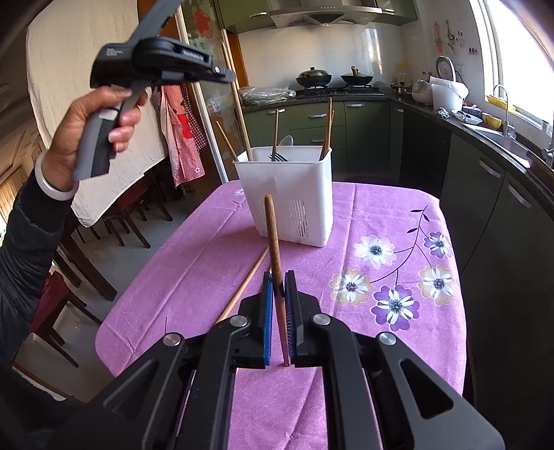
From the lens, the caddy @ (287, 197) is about 31.0 centimeters away.
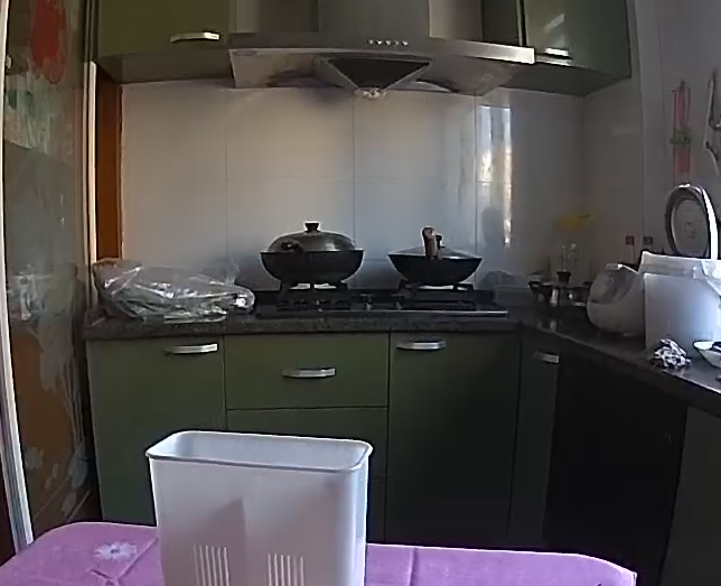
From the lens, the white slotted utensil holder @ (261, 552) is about 41.3 centimeters away.
